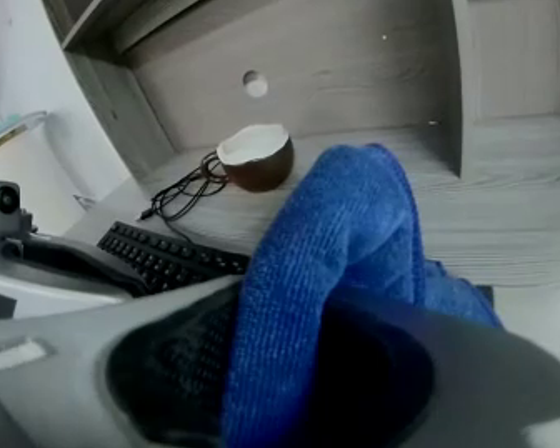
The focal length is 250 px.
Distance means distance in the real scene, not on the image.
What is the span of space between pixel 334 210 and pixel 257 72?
37.9 centimetres

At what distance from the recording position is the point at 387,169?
0.097 meters

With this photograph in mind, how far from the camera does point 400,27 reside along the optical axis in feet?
0.764

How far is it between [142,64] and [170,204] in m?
0.346

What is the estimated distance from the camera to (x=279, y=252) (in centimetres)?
8.2

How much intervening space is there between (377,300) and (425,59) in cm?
32.5

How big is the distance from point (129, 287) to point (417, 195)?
0.254 metres

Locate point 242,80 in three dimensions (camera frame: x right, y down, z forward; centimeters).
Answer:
(-6.8, -24.9, 38.9)

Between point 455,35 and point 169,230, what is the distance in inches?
15.49

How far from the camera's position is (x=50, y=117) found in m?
1.024

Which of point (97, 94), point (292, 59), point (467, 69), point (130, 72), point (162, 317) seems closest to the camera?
point (162, 317)

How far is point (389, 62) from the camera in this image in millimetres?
274

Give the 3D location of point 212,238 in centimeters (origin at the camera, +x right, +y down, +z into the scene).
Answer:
(-8.0, 1.9, 30.1)

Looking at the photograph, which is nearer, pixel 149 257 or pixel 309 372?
pixel 309 372

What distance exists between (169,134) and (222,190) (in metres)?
0.325

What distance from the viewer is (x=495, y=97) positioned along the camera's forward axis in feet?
0.799

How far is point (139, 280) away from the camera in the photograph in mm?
127

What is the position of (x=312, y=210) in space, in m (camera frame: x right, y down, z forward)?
(0.011, -0.004, 0.087)

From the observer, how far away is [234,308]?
0.290 feet

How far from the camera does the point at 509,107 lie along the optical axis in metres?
0.244

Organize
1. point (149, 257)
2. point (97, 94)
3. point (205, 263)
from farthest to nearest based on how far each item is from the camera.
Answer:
point (97, 94)
point (149, 257)
point (205, 263)

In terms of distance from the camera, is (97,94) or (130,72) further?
(130,72)

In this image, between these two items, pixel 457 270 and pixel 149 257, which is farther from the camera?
pixel 149 257
